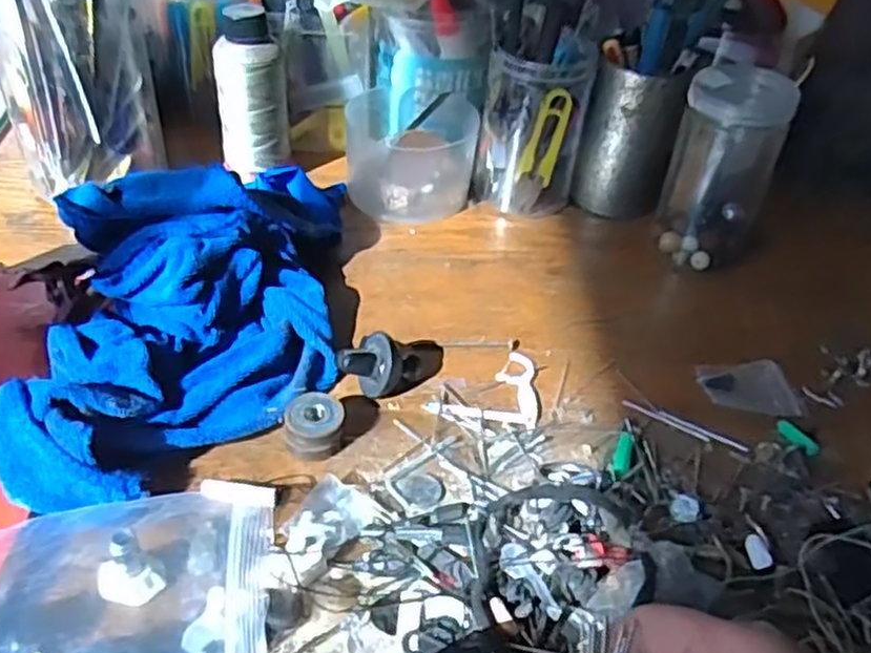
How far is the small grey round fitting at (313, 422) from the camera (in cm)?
39.0
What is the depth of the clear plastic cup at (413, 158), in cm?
58.6
